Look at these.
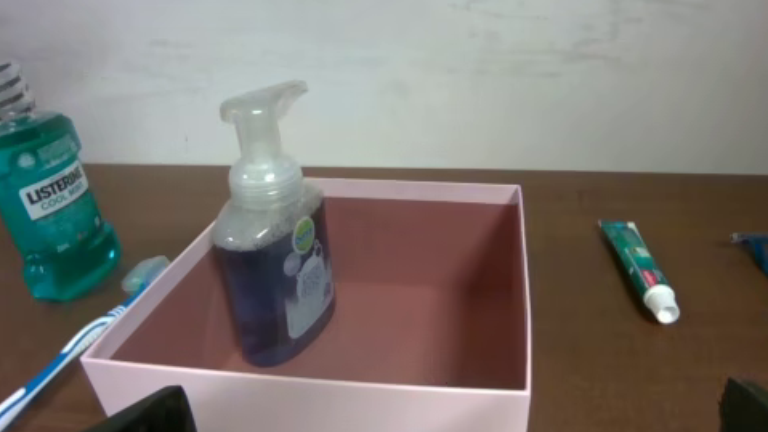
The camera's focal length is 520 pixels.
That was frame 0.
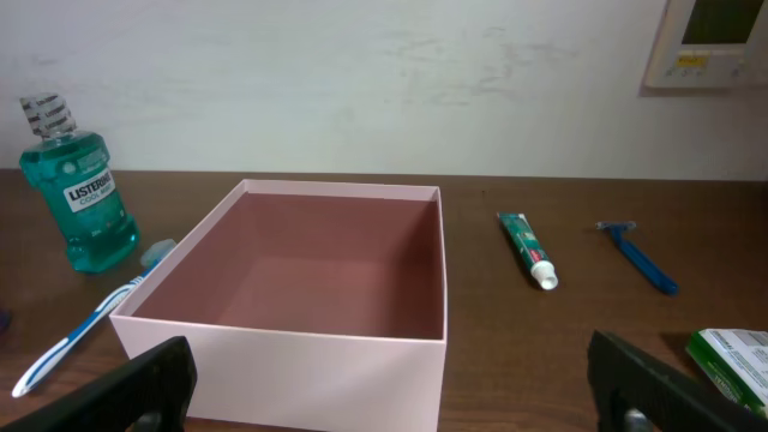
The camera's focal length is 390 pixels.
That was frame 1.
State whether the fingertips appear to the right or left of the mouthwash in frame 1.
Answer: Right
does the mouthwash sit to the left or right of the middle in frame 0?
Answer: Left
